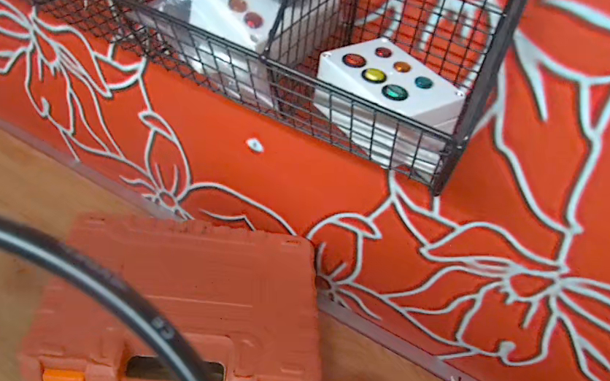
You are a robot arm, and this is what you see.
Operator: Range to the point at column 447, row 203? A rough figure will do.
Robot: 501 millimeters.
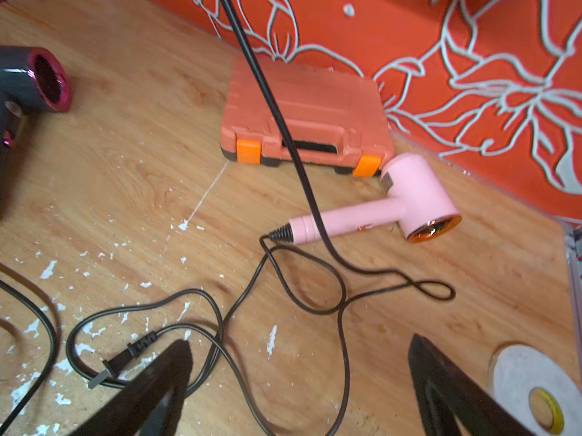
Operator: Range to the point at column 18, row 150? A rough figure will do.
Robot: 341 millimeters.
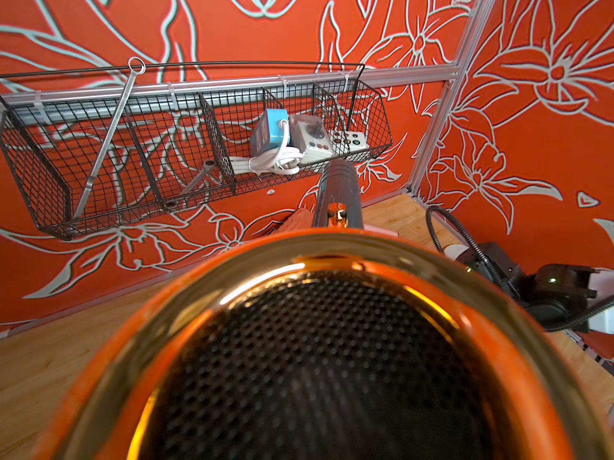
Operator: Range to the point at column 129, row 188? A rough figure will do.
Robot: 502 millimeters.
